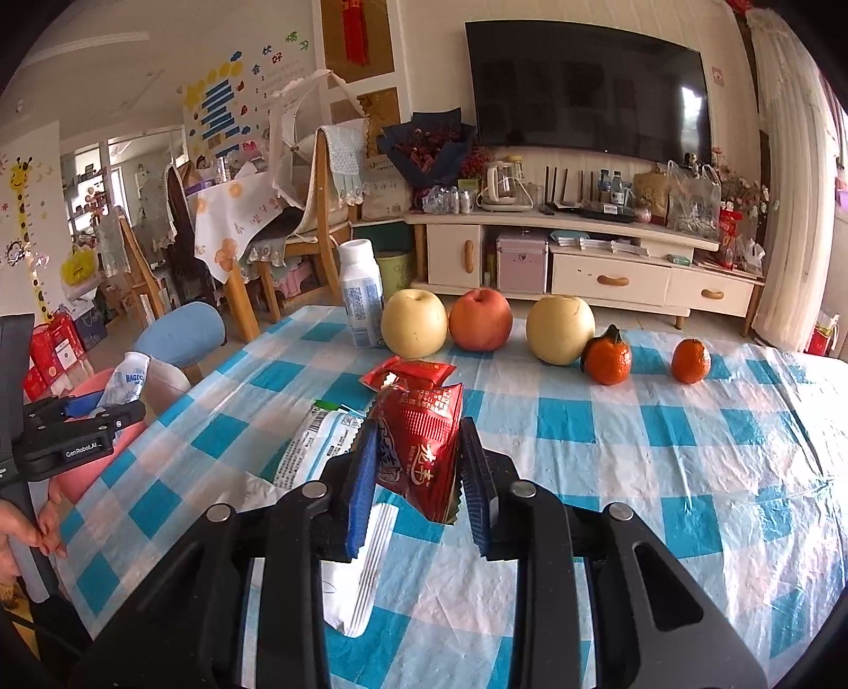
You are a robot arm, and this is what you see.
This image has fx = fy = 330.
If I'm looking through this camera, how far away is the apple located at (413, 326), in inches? Roughly 14 inches.
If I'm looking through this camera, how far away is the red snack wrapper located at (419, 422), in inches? Roughly 4 inches.
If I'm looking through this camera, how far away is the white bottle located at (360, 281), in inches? Roughly 15 inches.
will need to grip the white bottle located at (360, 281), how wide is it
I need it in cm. That'd be about 5 centimeters.
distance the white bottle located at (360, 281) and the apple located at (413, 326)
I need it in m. Looks like 0.08 meters.
